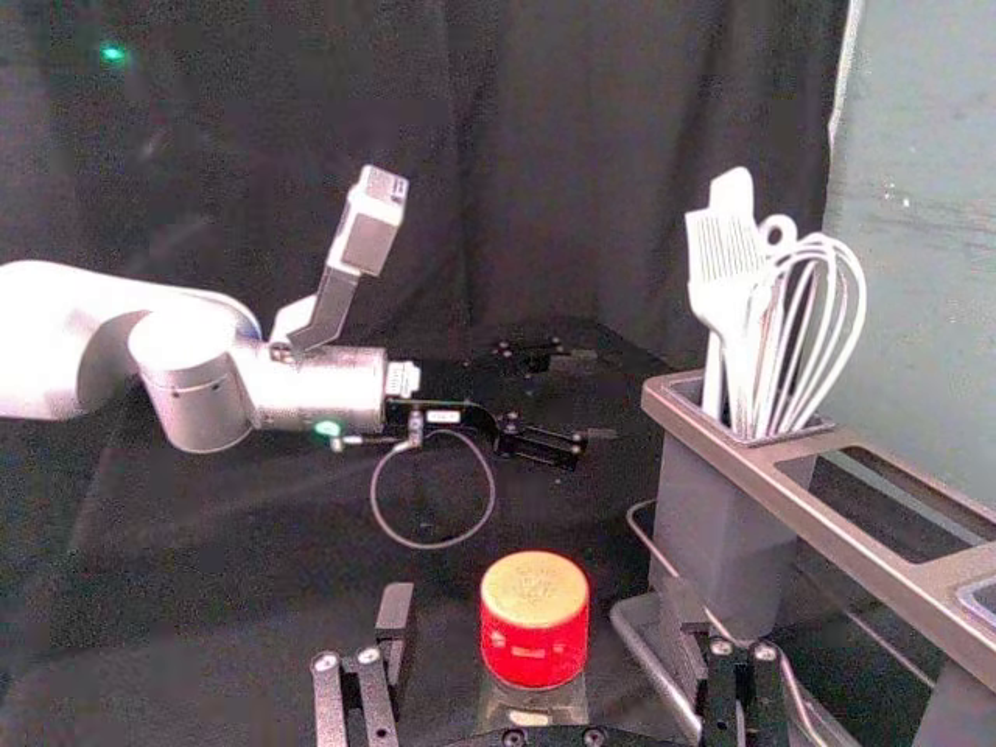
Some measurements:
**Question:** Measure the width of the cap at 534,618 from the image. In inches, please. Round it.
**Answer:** The cap at 534,618 has a width of 1 in.

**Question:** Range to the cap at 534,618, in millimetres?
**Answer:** From where the picture was taken, the cap at 534,618 is about 153 mm away.

